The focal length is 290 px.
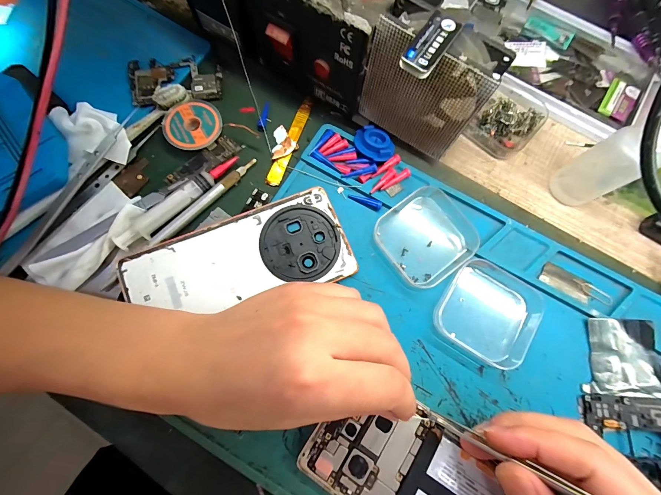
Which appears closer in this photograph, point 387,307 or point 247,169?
point 387,307

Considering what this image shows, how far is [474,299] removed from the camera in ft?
0.715

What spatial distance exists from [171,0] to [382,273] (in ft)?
1.060

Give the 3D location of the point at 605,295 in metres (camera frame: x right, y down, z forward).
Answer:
(0.208, 0.036, 0.221)

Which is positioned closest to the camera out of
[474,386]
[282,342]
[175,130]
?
[282,342]

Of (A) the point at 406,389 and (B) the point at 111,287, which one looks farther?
(B) the point at 111,287

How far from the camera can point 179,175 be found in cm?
23.2

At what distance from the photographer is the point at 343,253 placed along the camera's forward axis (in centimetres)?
22.1

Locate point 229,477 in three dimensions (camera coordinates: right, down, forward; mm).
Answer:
(-64, 147, 187)

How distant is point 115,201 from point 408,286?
231 mm

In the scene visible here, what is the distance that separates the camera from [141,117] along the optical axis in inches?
9.38

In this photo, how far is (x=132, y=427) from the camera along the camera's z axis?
0.189m

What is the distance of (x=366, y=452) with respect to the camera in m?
0.184

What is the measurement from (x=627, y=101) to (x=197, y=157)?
38.0 centimetres

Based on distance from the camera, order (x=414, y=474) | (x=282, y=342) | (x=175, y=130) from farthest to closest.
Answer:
(x=175, y=130), (x=414, y=474), (x=282, y=342)

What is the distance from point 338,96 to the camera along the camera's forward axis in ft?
0.752

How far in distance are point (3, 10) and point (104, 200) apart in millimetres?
204

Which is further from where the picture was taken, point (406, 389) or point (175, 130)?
point (175, 130)

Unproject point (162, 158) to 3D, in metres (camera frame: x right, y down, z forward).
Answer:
(-0.135, -0.072, 0.236)

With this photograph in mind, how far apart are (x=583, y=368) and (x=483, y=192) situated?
146 mm

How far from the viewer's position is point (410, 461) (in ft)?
0.609

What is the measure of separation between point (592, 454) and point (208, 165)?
0.954 feet

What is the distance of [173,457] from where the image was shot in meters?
0.188
